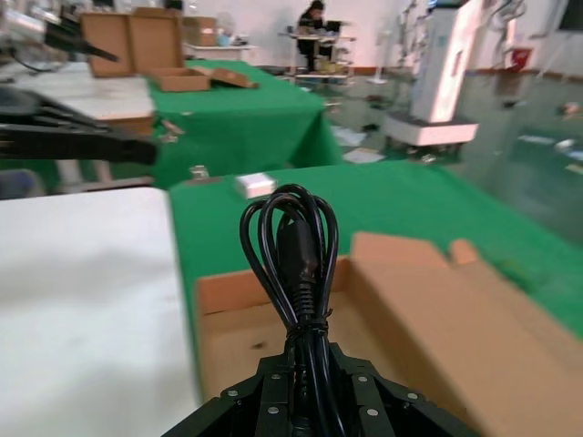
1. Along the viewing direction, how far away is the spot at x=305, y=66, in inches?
224.4 in, roughly.
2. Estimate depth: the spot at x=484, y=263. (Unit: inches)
20.0 in from the camera.
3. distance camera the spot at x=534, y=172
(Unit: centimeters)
I'd say 298.1 cm.
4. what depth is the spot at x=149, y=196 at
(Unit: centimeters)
Somewhere near 64.6 cm.
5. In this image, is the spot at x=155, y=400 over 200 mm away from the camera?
Yes
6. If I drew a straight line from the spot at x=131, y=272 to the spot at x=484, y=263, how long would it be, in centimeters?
About 48.5 cm.
